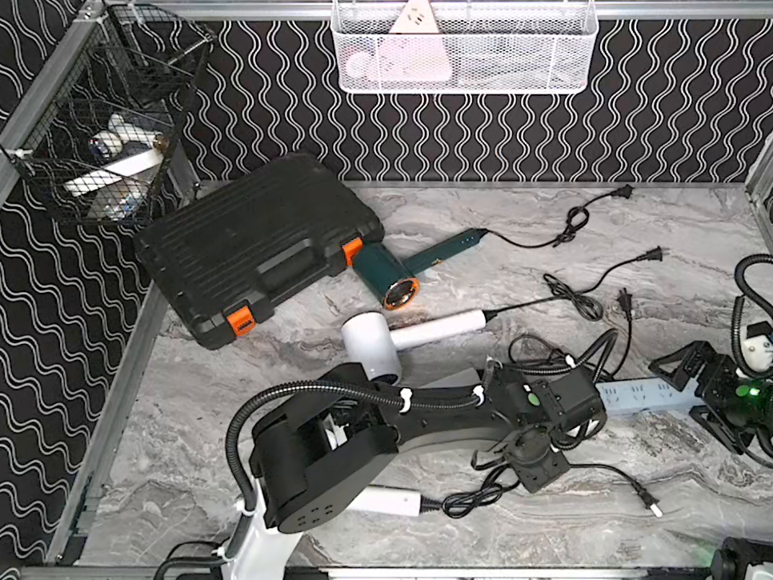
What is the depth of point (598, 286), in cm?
105.9
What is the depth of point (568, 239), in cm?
112.8
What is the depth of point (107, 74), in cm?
99.7
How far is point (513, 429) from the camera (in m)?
0.605
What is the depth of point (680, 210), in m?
1.198
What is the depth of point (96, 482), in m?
0.895
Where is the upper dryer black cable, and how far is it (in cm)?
(582, 300), 103.7 cm
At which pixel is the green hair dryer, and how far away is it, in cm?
(394, 279), 99.3 cm
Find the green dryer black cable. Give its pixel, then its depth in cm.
(578, 217), 117.4 cm
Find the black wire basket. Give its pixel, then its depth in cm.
(95, 142), 85.4 cm
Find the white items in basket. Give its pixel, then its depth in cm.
(128, 158), 77.5 cm
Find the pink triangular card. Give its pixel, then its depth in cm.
(414, 50), 87.4 cm
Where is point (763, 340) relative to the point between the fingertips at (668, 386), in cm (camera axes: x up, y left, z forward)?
7.2, -9.2, -6.5
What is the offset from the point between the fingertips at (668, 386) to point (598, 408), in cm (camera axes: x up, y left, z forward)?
-0.6, 11.5, -8.4
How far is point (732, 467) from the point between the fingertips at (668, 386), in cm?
19.7
